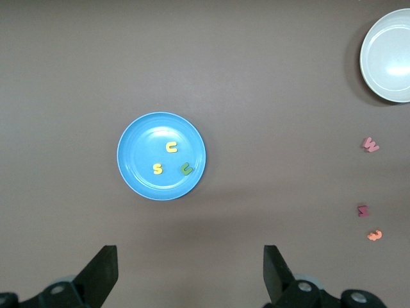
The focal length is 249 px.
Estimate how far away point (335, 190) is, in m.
0.585
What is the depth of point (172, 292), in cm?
60.2
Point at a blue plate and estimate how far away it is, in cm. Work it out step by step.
Position in the image: (144, 144)
Endpoints: (121, 175), (201, 136)
Span in pixels = sqrt((201 - 121)^2 + (175 - 136)^2) = 89 px
Real span: about 19.8 cm
Depth = focal length * real span / span in pixels = 249 * 19.8 / 89 = 55.4 cm
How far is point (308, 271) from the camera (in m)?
0.600
